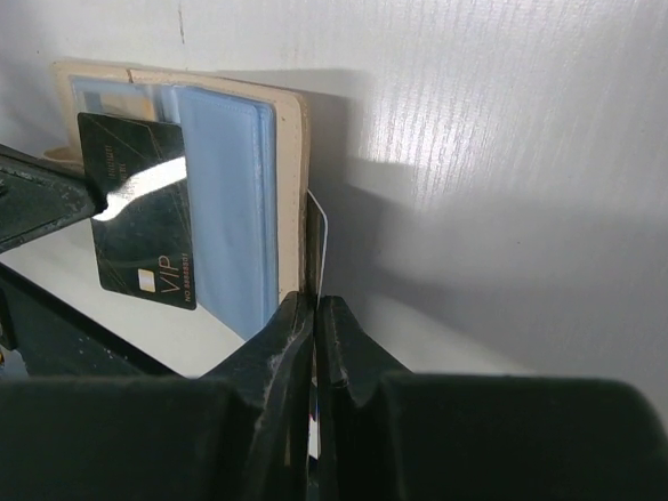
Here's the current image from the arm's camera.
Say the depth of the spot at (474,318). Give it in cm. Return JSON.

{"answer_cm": 14.6}

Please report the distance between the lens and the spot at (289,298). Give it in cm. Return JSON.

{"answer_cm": 13.5}

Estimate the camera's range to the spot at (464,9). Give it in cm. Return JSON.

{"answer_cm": 11.2}

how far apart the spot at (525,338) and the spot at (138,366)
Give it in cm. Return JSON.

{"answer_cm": 24.8}

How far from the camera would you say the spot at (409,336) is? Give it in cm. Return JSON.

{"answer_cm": 16.2}

